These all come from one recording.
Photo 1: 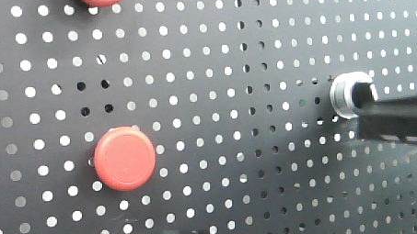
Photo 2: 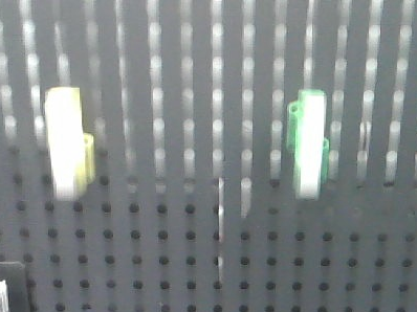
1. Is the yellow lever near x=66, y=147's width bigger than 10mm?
Yes.
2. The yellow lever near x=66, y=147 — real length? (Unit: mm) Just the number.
63
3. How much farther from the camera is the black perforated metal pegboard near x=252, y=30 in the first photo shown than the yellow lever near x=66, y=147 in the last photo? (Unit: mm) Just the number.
68
